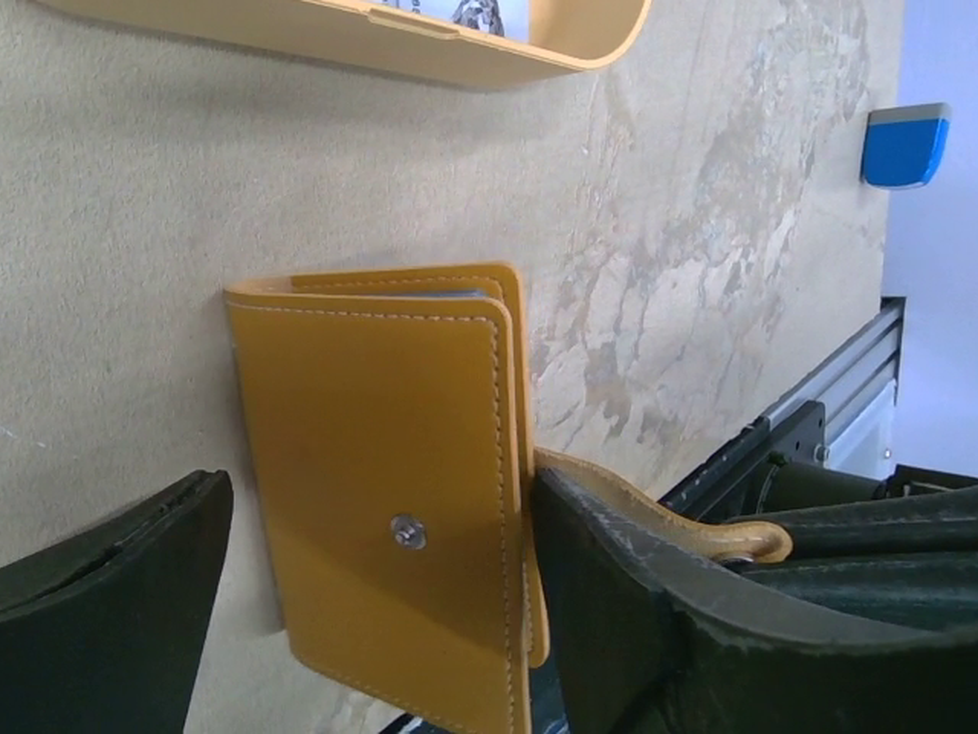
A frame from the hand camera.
the card holder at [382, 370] distance from fingertips (inches) = 1
